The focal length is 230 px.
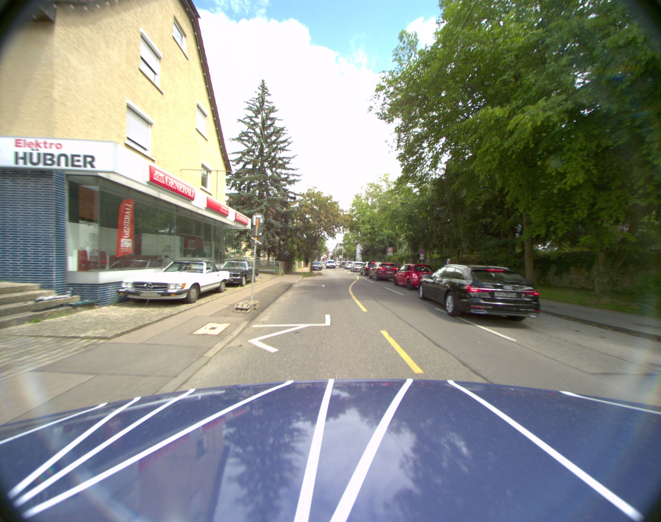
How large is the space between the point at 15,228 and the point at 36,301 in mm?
1940

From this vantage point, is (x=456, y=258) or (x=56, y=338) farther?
(x=456, y=258)

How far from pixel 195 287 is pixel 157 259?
2.79 m

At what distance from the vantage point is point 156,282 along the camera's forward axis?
263 inches

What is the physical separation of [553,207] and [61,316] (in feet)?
53.2

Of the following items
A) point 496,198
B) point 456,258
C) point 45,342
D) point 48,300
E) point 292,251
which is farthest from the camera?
point 292,251

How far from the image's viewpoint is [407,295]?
1132cm

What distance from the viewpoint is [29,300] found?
5305 mm

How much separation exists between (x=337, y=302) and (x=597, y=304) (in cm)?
980

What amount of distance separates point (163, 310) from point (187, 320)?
5.08 feet

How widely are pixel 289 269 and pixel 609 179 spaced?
79.0 ft

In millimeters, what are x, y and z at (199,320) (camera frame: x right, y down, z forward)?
(-3440, 1474, 6042)

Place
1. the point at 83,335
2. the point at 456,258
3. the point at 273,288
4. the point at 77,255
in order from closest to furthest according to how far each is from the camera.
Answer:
the point at 83,335 → the point at 77,255 → the point at 273,288 → the point at 456,258

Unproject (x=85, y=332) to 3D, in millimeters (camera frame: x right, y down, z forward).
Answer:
(-5009, 1395, 4725)

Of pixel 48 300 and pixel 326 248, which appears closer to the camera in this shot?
pixel 48 300

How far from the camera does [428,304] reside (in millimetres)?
9049

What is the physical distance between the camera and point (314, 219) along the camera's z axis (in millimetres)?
22175

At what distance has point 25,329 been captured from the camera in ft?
15.0

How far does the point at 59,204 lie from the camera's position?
19.1 ft

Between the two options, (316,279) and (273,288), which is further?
(316,279)

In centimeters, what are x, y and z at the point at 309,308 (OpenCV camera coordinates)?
(-80, 160, 821)

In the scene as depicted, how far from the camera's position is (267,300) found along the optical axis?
908 centimetres

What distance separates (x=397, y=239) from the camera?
39.3 metres
